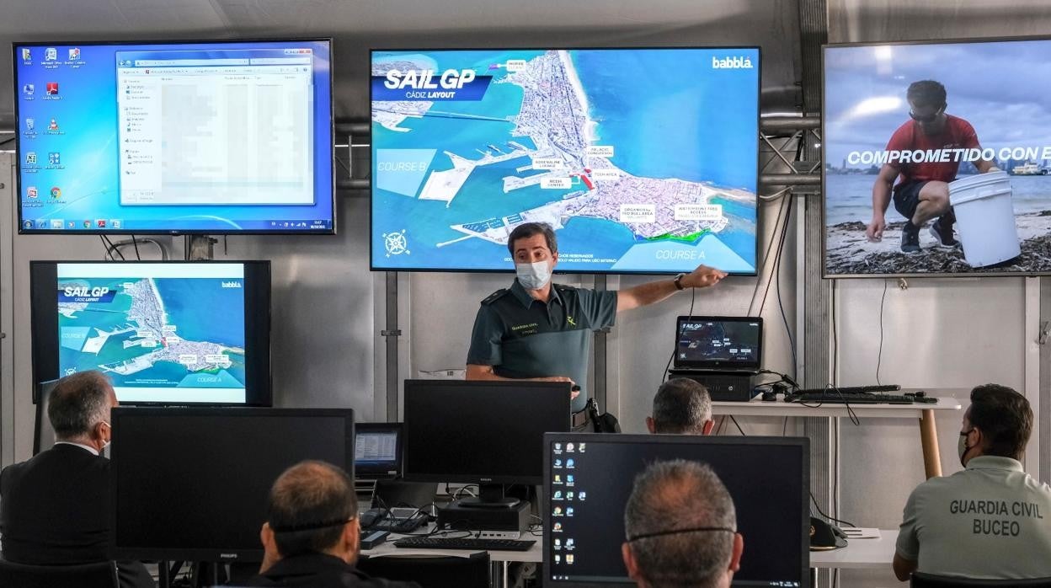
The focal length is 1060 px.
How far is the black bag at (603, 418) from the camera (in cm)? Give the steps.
Opposite edges: (593, 398), (604, 433)
Physical size ~ 14.4 cm
Apparent size = sqrt((604 - 593)**2 + (433 - 398)**2) = 37 px
Distance = focal length * physical size / apparent size = 1060 * 14.4 / 37 = 412.5 cm
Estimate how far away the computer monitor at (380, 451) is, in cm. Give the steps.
Opposite edges: (377, 422), (377, 479)
Physical size ~ 21.3 cm
Apparent size = 479 - 422 = 57 px
Distance = focal length * physical size / apparent size = 1060 * 21.3 / 57 = 396.1 cm
